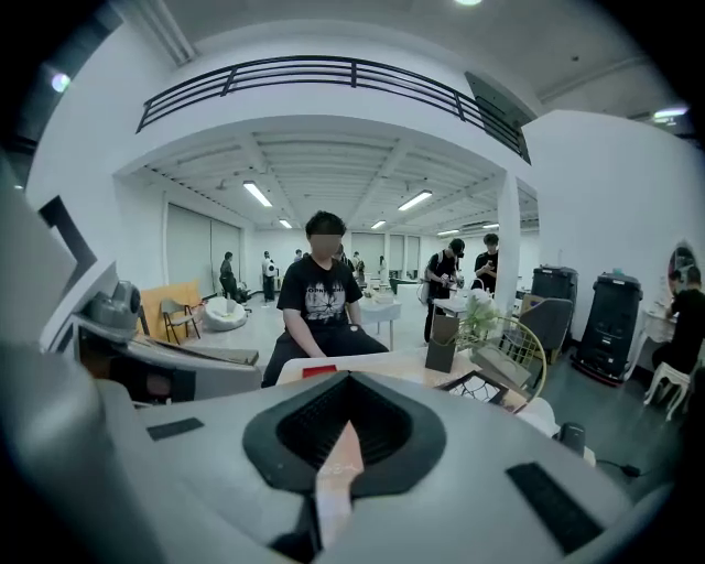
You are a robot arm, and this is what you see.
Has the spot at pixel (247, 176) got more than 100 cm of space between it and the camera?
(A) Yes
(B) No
A
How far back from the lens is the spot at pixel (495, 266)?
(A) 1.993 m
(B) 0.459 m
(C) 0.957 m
A
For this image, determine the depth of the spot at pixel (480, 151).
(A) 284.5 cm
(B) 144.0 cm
B
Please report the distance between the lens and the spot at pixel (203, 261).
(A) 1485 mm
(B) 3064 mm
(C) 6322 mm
B
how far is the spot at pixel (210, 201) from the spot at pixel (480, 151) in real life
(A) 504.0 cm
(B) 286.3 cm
A
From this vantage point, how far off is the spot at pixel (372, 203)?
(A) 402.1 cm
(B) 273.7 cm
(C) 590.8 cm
A
